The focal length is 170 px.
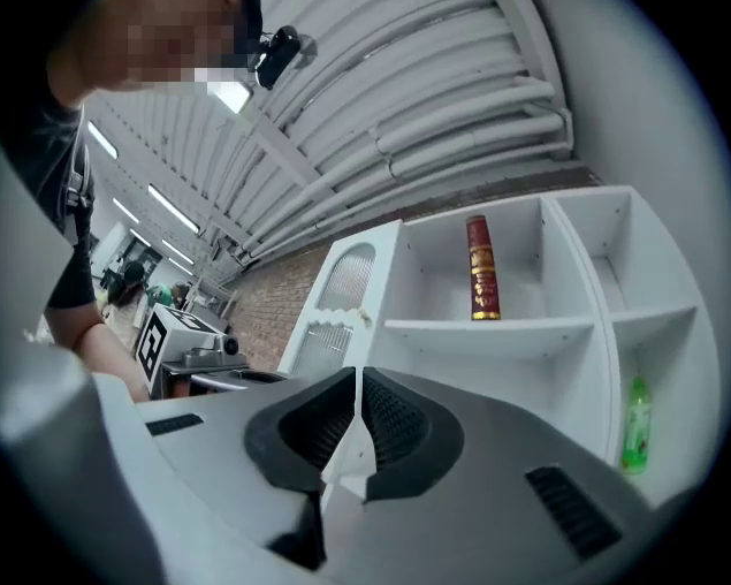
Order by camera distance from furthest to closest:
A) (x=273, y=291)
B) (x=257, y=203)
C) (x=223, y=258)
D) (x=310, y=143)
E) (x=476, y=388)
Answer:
1. (x=223, y=258)
2. (x=257, y=203)
3. (x=273, y=291)
4. (x=310, y=143)
5. (x=476, y=388)

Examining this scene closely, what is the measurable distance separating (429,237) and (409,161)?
0.64 m

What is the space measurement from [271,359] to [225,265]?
145.25 inches

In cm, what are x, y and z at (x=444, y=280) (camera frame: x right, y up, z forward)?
(29.0, 4.3, 60.3)

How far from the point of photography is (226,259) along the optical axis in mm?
3039

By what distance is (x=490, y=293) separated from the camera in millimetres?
278

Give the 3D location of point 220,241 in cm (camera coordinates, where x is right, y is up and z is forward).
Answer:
(-277.4, 95.7, 263.8)

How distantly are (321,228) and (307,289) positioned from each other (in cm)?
61.4

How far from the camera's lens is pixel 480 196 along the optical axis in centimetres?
79.0

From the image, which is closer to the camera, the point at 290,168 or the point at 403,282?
the point at 403,282

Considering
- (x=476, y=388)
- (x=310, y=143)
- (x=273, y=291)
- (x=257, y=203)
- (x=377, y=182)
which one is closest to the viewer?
(x=476, y=388)

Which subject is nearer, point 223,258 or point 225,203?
point 225,203

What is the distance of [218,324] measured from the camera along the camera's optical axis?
1.78 meters

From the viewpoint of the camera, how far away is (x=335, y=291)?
512mm

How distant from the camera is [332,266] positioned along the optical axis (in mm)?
588

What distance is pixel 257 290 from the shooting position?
6.565 feet

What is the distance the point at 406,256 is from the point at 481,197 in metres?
0.72

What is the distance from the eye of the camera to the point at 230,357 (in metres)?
0.15

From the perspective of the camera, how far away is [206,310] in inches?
65.98

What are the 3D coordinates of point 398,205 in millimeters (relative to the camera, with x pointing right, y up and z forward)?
(247, 632, 1169)

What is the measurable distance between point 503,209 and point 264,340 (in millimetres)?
1603

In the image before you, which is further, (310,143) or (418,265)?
(310,143)

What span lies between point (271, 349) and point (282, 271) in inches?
38.59
